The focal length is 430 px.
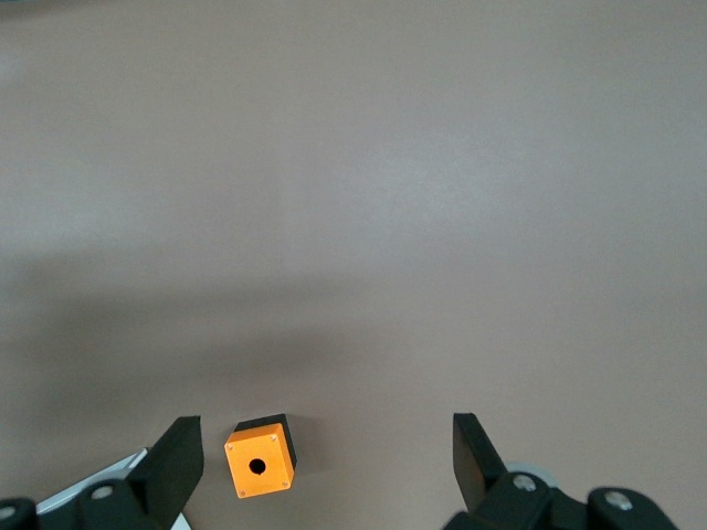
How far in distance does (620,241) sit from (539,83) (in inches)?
9.48

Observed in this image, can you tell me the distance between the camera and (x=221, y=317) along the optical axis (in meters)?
0.604

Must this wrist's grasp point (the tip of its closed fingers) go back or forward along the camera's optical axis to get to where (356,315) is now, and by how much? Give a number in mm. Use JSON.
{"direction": "forward", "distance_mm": 436}

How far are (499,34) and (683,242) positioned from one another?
0.376 m

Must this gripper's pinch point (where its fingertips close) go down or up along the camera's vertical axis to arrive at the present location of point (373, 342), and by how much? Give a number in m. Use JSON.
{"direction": "down", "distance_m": 0.048}

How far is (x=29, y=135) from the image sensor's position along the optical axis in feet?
1.908

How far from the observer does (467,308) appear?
596 mm

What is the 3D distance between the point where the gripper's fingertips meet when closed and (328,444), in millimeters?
499

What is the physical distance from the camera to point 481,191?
1.900 ft

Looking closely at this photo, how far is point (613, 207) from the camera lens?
0.578m

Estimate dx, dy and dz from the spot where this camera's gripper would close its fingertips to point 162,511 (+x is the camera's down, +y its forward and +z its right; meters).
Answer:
(0.010, -0.043, -0.044)

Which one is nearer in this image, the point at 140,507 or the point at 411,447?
the point at 140,507

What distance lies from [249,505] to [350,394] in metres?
0.230

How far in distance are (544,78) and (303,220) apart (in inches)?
14.64

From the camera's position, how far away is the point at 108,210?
591mm

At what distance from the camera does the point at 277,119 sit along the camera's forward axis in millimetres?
574

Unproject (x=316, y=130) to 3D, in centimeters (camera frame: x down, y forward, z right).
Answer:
(-18.3, 57.4, -5.4)

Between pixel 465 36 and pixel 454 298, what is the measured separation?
13.74 inches

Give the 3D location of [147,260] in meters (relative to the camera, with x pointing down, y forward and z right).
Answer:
(-0.009, 0.597, -0.293)

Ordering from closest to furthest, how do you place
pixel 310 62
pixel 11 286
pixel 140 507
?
1. pixel 140 507
2. pixel 310 62
3. pixel 11 286

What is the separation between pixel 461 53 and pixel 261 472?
611mm

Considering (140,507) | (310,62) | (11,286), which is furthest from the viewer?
(11,286)

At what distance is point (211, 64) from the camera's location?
1.864 feet

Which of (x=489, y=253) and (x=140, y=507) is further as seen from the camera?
(x=489, y=253)

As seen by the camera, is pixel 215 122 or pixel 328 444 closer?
pixel 215 122

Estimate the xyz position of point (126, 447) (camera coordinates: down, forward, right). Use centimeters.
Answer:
(26.8, 62.6, -34.0)

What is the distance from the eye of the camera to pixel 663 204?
576mm
